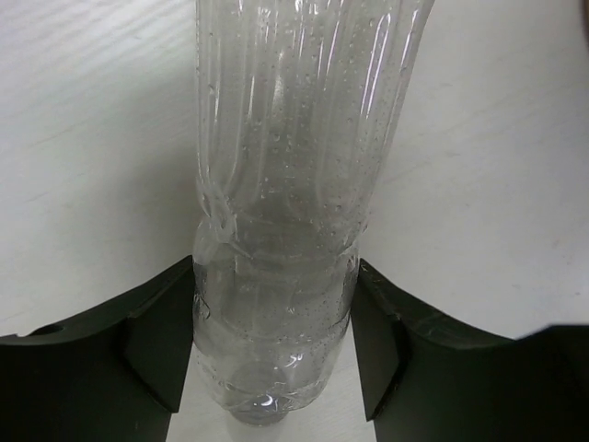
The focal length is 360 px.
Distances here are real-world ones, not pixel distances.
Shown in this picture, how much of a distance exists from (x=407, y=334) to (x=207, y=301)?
0.078 meters

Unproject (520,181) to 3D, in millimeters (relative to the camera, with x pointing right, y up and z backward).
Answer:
(116, 21, -179)

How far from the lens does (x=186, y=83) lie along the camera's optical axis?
0.130 metres

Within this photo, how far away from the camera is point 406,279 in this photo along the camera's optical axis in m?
0.195

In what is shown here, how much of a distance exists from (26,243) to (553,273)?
0.277 metres

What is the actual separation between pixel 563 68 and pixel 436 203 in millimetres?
77

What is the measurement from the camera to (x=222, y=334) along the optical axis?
0.131m

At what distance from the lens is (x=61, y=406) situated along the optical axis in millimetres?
60

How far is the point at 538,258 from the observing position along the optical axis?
206 millimetres

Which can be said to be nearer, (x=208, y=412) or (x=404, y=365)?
(x=404, y=365)

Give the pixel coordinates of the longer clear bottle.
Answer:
(285, 184)

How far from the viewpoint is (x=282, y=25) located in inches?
4.70

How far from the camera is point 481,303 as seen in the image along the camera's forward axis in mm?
216

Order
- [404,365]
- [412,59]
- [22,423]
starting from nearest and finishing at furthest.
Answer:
1. [22,423]
2. [404,365]
3. [412,59]

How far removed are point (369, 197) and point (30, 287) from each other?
6.10 inches

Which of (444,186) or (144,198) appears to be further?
(444,186)

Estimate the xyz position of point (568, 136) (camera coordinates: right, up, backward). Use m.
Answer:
(0.135, 0.042, -0.171)

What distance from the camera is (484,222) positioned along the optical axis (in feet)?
0.611
